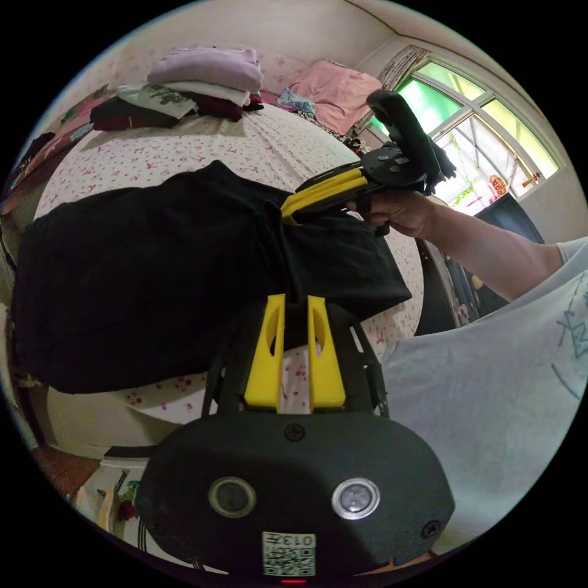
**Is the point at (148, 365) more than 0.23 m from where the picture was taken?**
nope

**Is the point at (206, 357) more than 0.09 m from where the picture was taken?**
yep

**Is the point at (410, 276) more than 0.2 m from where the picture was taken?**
yep

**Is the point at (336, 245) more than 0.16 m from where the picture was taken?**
yep

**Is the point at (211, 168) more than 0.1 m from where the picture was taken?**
yep

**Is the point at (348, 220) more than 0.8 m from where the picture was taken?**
nope

